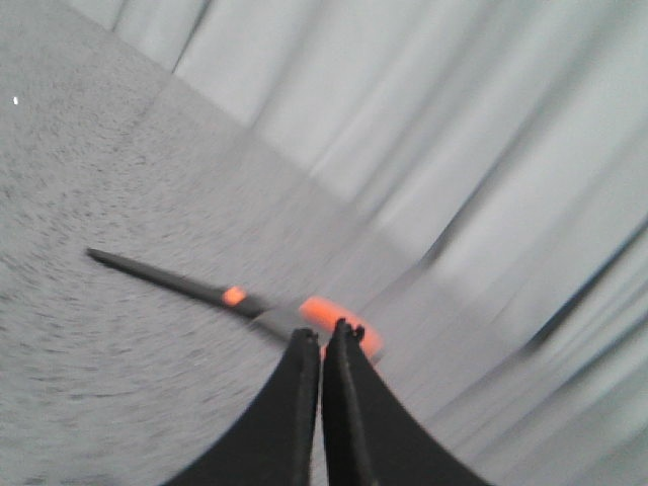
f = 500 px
Depth comparison of the scissors near x=235, y=298 and the spot at pixel x=532, y=116: the farther is the spot at pixel x=532, y=116.
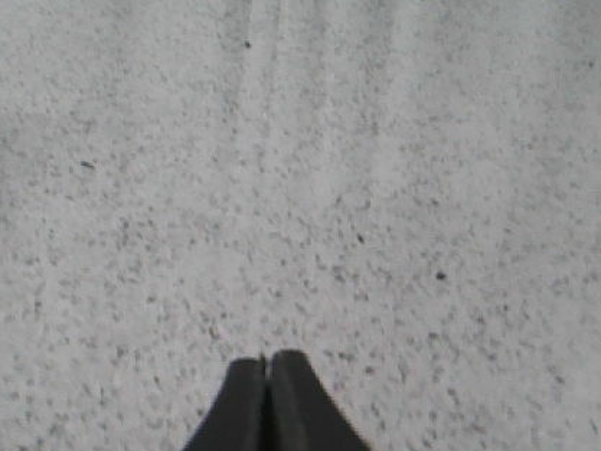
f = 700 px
Depth comparison of the spot at pixel x=3, y=159 and the spot at pixel x=241, y=430: the farther is the spot at pixel x=3, y=159.
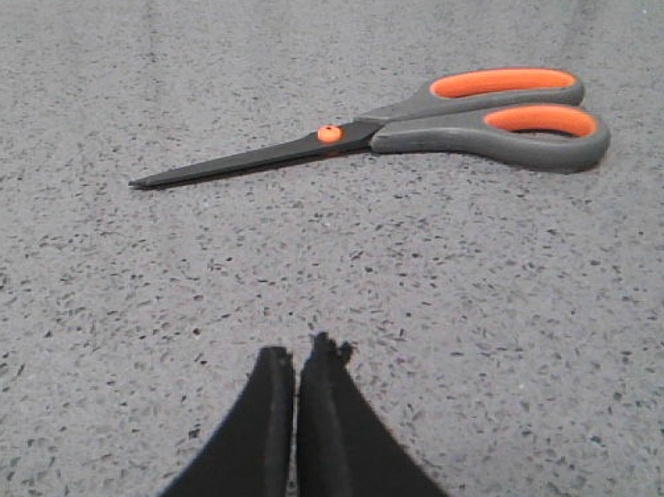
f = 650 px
Depth comparison of the scissors near x=403, y=131 and the spot at pixel x=86, y=479: the farther is the scissors near x=403, y=131.
